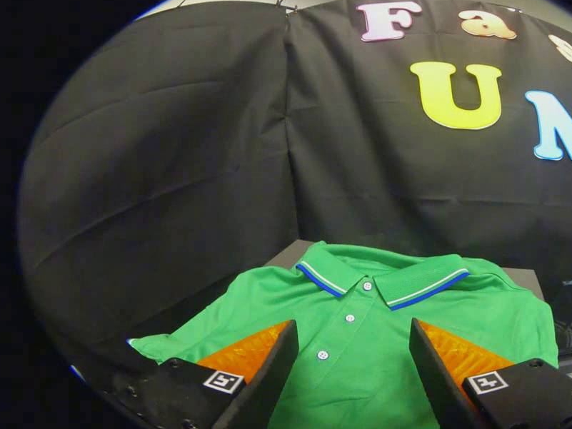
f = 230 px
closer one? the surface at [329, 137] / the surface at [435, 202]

The surface at [435, 202].

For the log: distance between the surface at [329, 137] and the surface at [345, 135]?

5.8 cm.

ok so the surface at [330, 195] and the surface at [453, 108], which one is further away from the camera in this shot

The surface at [330, 195].

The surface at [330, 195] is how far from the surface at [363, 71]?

57.3 cm.

